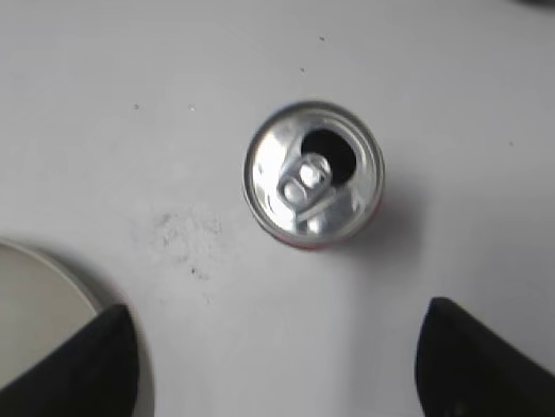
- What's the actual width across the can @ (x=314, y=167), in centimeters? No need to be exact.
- Looks like 5 cm.
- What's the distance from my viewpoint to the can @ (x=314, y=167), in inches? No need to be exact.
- Approximately 7 in.
